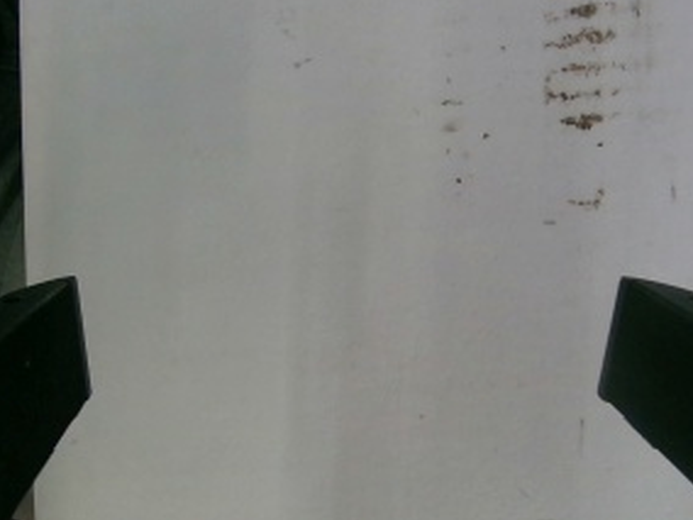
| depth of the white sheet at (323, 216) | 225 mm |
| estimated depth of the spot at pixel (394, 230) | 227 mm |
| the spot at pixel (111, 404) observed depth | 221 mm |
| the spot at pixel (381, 147) depth (from camera) | 225 mm |
| the spot at pixel (169, 40) depth | 219 mm |
| the spot at pixel (64, 196) z distance from camera | 218 mm |
| the spot at pixel (315, 281) observed depth | 225 mm |
